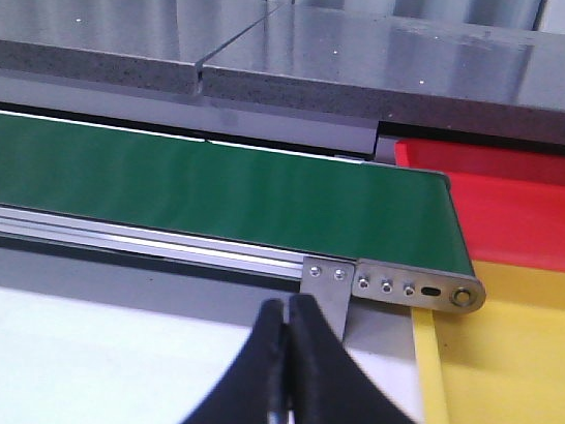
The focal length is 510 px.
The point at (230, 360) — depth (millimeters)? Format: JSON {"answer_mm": 338}
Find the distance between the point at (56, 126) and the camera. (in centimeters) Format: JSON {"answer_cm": 46.7}
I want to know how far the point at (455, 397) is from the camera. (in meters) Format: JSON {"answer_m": 0.322}
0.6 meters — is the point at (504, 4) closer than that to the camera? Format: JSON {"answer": false}
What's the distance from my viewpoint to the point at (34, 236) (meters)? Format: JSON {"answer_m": 0.351}
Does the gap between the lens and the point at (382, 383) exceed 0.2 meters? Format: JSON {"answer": true}
